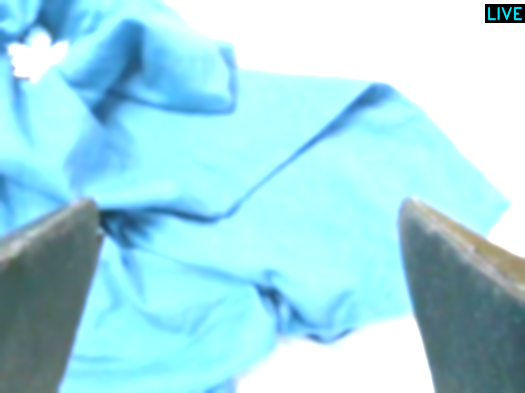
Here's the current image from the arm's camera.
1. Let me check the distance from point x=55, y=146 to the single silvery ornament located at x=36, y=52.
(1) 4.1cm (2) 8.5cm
2
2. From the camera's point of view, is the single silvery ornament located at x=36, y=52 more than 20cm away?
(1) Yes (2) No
1
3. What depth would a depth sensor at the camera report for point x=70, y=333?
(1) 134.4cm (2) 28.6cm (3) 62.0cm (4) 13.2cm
4
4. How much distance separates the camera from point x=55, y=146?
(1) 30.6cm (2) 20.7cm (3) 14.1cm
1
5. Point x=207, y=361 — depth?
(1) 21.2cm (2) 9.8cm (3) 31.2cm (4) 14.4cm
3
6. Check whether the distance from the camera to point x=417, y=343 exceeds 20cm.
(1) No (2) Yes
2
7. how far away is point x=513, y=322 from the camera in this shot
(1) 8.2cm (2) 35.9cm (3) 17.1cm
1
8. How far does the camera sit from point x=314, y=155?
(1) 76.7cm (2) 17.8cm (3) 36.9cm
3
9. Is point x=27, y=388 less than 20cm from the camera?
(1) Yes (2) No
1
